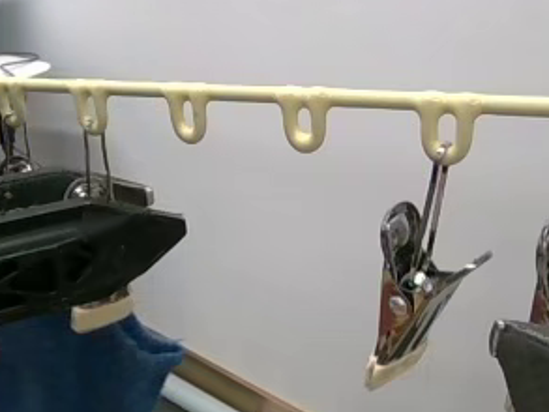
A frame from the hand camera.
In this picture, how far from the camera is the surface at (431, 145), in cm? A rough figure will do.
~18 cm
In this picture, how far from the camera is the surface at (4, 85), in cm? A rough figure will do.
~23 cm
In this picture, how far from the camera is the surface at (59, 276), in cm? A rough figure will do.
~18 cm
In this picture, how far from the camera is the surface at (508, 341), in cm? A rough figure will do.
~11 cm
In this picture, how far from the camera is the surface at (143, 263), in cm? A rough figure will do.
~19 cm
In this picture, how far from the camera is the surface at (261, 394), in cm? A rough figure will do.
~120 cm
